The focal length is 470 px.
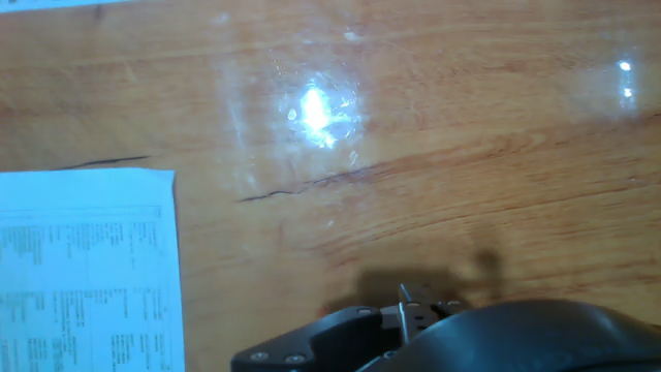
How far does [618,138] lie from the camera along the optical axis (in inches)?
20.00

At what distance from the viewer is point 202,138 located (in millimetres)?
505

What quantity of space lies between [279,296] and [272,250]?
1.99 inches

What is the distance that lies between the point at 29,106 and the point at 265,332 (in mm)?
351

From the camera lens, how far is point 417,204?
509mm

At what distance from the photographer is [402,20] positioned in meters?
0.503

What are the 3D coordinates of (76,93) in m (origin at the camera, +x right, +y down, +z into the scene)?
(-0.278, -0.101, 0.502)

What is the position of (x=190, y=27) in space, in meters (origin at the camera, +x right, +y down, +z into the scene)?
(-0.157, -0.171, 0.501)

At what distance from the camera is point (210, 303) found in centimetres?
51.0

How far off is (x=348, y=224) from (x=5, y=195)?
0.371 m

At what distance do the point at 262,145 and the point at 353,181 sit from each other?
0.106 m

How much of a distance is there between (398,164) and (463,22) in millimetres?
168

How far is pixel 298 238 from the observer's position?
51.0 centimetres

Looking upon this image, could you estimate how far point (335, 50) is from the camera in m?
0.503

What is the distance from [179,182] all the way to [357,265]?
214 mm

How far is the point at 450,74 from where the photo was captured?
505mm

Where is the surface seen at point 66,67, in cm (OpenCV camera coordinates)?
(-28.9, -12.8, 50.1)

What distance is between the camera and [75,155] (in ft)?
1.652
